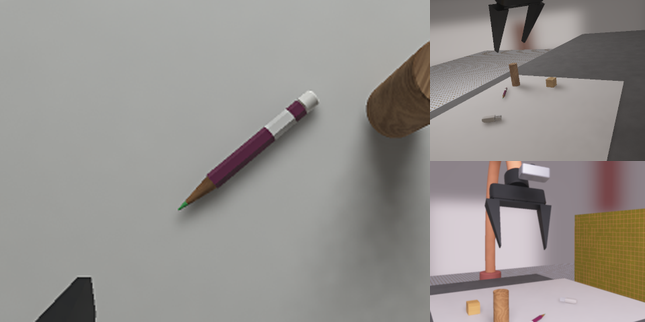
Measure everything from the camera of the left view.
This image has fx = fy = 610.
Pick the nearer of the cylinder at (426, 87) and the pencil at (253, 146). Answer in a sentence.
Between the pencil at (253, 146) and the cylinder at (426, 87), the nearer to the camera turns out to be the cylinder.
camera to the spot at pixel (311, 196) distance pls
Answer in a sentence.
Seen from the camera, the spot at pixel (311, 196) lies at a depth of 30.6 cm.
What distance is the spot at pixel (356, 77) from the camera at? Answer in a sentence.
From the lens, the spot at pixel (356, 77) is about 31.2 cm away.
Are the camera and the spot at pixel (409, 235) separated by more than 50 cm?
No
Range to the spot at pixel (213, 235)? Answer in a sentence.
The distance between the lens and the spot at pixel (213, 235) is 30.5 cm.
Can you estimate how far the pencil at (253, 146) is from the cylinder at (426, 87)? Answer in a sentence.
distance from the cylinder at (426, 87) to the pencil at (253, 146) is roughly 9.8 cm
